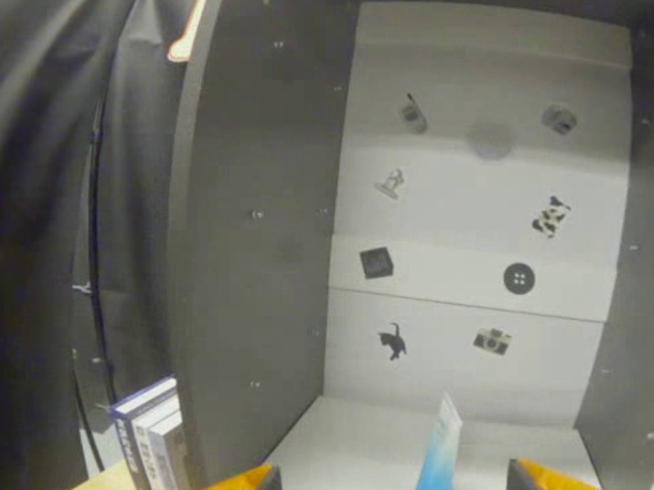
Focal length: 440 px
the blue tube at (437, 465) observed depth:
30.4cm
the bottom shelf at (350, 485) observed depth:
35.4cm
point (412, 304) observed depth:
52.5cm
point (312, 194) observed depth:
47.8cm
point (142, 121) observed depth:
87.9cm
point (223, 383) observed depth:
32.9cm
